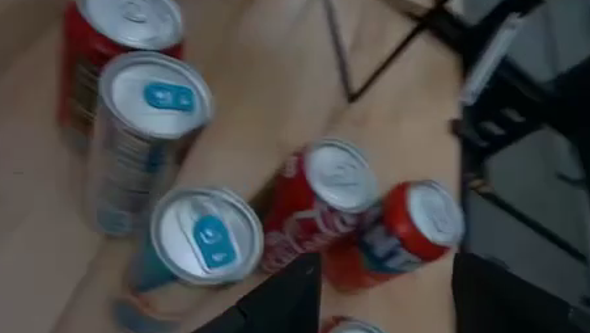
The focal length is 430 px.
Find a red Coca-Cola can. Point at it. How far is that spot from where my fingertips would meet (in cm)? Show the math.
Where the fingertips would meet: pixel (389, 273), depth ≈ 11.0 cm
Red Coca-Cola can: pixel (326, 184), depth ≈ 26.6 cm
Forward = object depth - fingertip depth = 26.6 - 11.0 = 15.6 cm
Right of the fingertips ≈ -2.5 cm
Down from the fingertips ≈ -2.8 cm
Straight-line distance = √(forward² + right² + down²) = √(15.6² + (-2.5)² + (-2.8)²) = 16.0 cm
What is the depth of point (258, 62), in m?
0.45
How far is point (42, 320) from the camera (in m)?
0.26
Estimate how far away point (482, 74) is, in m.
0.65
